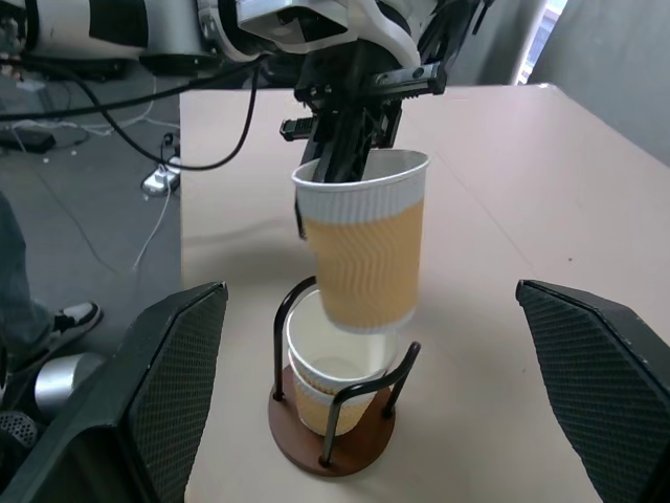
- What's the distance to the surface at <387, 194> from the camera position, in cm? Leave out the unit.
= 18.9
- Estimate how far from the lens the surface at <124, 350> is. (Unit: cm) Leave out the unit.
= 6.9
- For this image, determine the depth of the surface at <237, 275>. (Unit: cm) Leave out the unit.
= 41.9
- The surface at <318, 145> further away than the surface at <244, 252>? (yes/no)
= No
- depth of the surface at <133, 383>
(Unit: cm) Leave out the unit.
= 6.1
